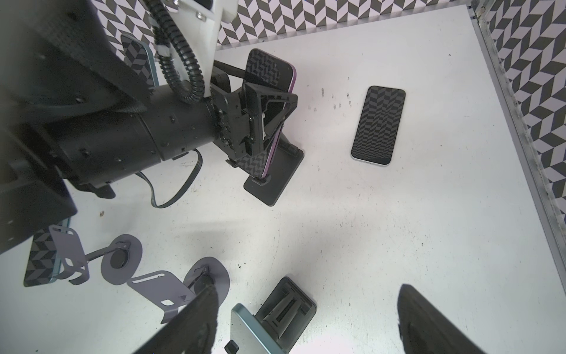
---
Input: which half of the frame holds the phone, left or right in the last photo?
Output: right
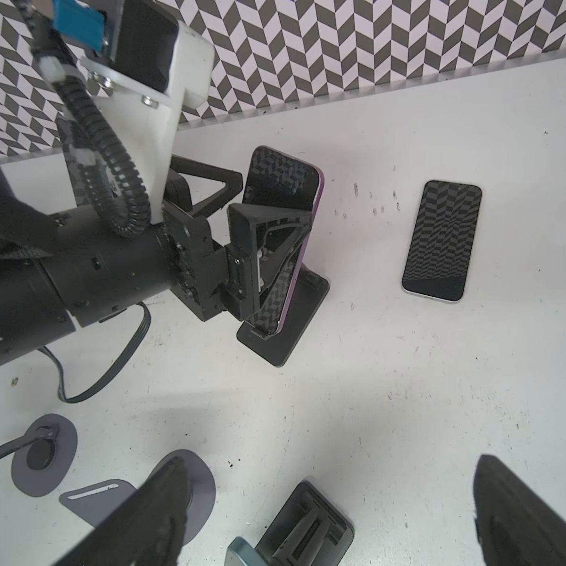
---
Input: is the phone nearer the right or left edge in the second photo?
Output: right
